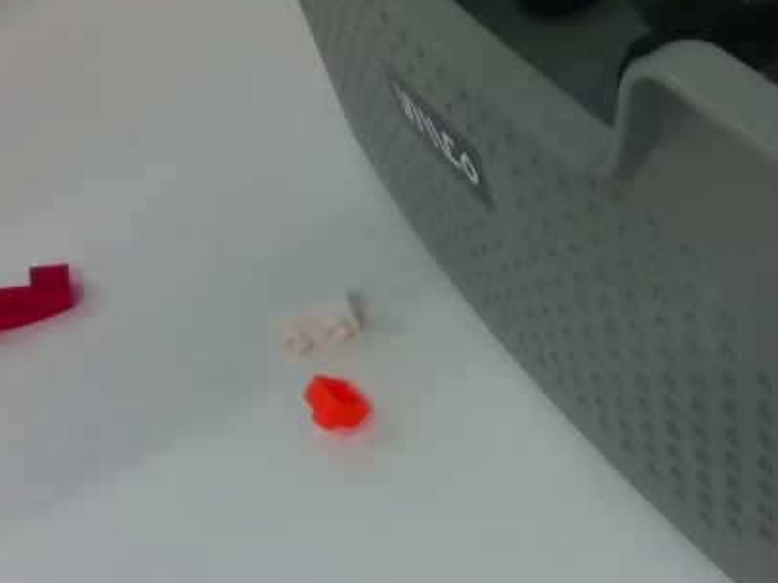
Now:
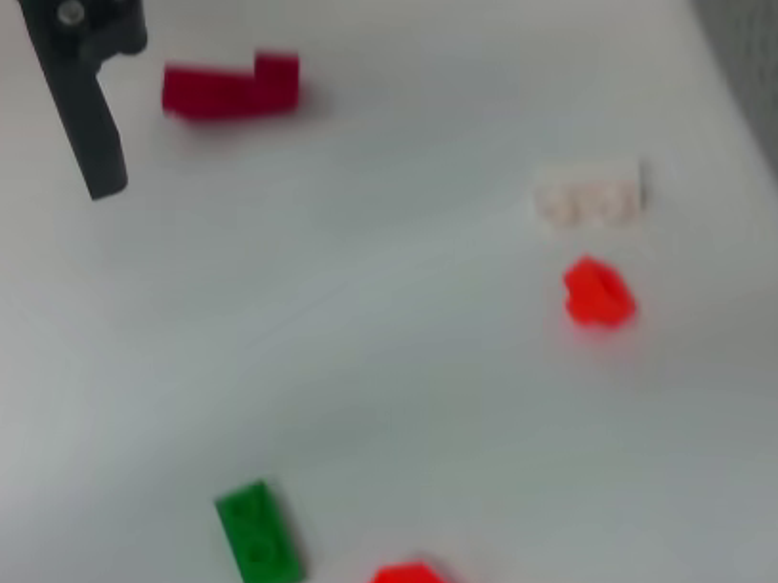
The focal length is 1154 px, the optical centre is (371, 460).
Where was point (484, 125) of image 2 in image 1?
[227, 288]
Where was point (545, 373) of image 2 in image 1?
[307, 474]
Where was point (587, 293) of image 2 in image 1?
[325, 405]
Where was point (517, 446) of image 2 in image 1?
[294, 537]
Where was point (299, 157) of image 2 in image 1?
[80, 346]
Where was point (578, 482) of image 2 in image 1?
[346, 555]
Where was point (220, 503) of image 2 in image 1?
out of view
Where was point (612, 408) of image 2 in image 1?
[363, 488]
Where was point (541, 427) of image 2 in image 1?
[311, 517]
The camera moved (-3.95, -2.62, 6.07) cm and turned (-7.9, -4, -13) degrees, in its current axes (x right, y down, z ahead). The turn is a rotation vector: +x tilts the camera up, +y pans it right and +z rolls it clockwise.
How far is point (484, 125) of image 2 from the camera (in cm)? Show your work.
In image 1: (227, 288)
Lens distortion: small
Corrected for the turn = (227, 288) rotated by (7.9, 4, 13) degrees = (366, 104)
Disparity in x = 366 − 484 = -118 px
Pixels from centre = 366 − 371 = -5 px
Depth = (focal length × move right − pixels from centre × move ahead) / disparity = (1154 × (-3.95) − (-5) × 6.07) / (-118) = (-4558.3 − (-30.35)) / (-118) = -4527.95 / (-118) = 38.4 cm
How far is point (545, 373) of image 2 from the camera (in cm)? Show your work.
In image 1: (307, 474)
Lens distortion: small
Corrected for the turn = (307, 474) rotated by (7.9, 4, 13) degrees = (403, 310)
Disparity in x = 403 − 545 = -142 px
Pixels from centre = 403 − 371 = 32 px
Depth = (focal length × move right − pixels from centre × move ahead) / disparity = (1154 × (-3.95) − 32 × 6.07) / (-142) = (-4558.3 − 194.24) / (-142) = -4752.54 / (-142) = 33.5 cm
